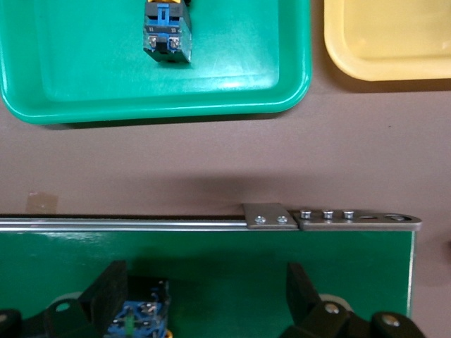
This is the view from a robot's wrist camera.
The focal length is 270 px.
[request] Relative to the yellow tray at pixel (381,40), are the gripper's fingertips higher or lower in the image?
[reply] lower
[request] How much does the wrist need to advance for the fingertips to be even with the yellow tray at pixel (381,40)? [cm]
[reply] 8.0 cm
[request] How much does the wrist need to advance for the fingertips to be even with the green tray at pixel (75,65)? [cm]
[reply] 9.5 cm
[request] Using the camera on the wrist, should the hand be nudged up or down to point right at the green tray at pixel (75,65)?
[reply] up
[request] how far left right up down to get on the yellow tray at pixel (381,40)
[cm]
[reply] right by 14.1 cm / up by 16.0 cm
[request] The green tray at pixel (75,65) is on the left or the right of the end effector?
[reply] left
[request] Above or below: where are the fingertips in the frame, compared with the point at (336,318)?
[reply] above
